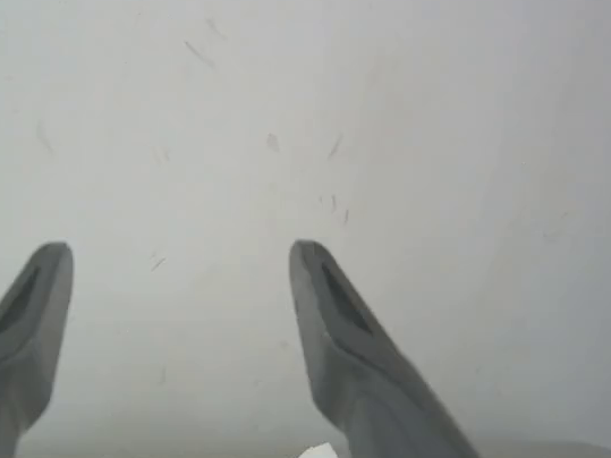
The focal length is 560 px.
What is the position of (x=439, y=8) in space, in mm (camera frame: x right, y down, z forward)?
(120, -200, 518)

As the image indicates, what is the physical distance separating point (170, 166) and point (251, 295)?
6.44 inches

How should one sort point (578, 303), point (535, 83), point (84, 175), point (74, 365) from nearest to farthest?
point (84, 175)
point (74, 365)
point (535, 83)
point (578, 303)

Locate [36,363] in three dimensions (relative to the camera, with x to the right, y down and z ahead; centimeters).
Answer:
(-3.9, 2.0, 7.9)

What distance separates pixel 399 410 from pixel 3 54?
1.376ft

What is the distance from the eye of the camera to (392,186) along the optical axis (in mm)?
579

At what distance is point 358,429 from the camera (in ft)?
0.256

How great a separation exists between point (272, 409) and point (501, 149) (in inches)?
14.55

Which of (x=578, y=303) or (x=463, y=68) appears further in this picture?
(x=578, y=303)

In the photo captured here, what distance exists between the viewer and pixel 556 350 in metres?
0.788

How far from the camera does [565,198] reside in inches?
26.75

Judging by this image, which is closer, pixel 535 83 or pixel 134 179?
pixel 134 179

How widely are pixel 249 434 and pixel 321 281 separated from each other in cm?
59.1

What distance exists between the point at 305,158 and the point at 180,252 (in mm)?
146

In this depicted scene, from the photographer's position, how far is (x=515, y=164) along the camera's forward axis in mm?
630

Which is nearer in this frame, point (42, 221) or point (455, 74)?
point (42, 221)

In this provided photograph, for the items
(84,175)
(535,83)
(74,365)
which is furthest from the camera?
(535,83)

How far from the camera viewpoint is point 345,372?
8.1 cm

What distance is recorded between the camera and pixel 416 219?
1.998ft

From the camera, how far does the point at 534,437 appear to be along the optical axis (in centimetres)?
84.4

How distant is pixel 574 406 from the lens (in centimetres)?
85.6

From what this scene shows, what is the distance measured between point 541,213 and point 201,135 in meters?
0.405

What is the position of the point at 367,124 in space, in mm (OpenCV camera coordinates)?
(57, -99, 538)
